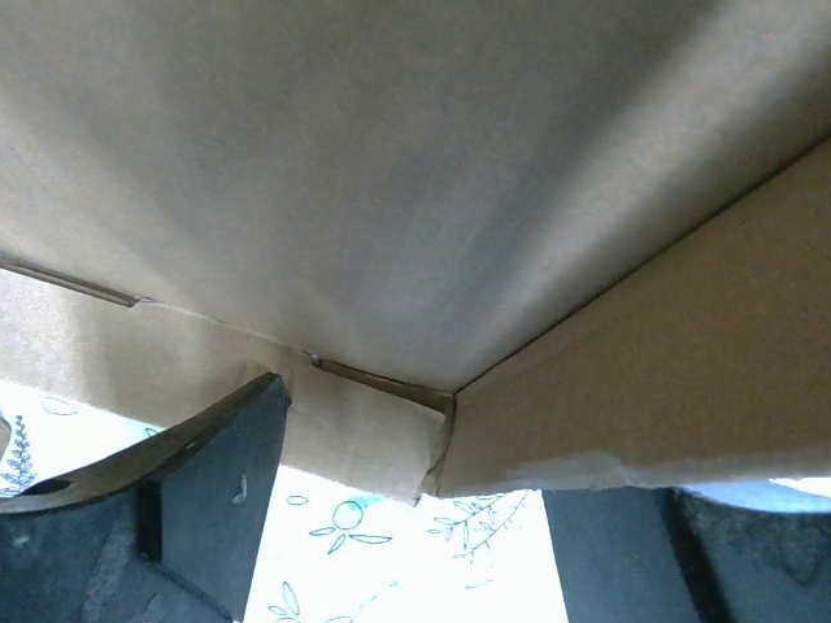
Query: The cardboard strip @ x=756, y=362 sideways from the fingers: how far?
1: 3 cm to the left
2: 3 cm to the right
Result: 2
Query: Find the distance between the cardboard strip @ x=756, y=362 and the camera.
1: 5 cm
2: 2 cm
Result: 1
